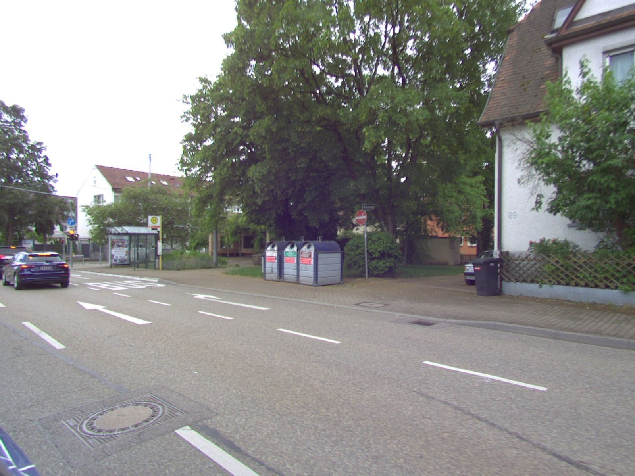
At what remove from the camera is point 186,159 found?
21666 millimetres

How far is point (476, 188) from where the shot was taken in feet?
87.1

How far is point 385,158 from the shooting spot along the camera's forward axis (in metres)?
17.0

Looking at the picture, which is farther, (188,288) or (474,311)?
(188,288)

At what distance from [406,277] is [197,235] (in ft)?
68.5

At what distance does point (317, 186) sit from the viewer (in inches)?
944

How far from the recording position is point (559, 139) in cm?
928

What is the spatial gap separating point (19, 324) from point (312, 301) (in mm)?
7124

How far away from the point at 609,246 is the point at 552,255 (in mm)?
1221

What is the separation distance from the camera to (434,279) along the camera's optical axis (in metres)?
20.2

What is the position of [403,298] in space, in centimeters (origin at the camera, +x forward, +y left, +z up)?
(1206, -259, -177)

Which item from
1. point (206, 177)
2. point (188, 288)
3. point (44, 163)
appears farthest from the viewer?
point (44, 163)

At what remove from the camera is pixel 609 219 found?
9.16 metres

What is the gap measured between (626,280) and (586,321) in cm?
222

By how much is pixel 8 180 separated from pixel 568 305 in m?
54.5

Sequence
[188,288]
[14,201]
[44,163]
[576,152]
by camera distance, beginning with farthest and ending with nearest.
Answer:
[44,163]
[14,201]
[188,288]
[576,152]

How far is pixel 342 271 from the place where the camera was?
51.1 ft

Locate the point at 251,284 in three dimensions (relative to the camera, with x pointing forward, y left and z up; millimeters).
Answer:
(17272, 2878, -1960)

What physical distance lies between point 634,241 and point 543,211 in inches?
108

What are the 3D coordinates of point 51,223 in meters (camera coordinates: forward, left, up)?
(44.56, 30.38, 1.67)

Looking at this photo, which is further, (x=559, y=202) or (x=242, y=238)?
(x=242, y=238)

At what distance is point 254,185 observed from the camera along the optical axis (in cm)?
1974

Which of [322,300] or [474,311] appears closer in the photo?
[474,311]
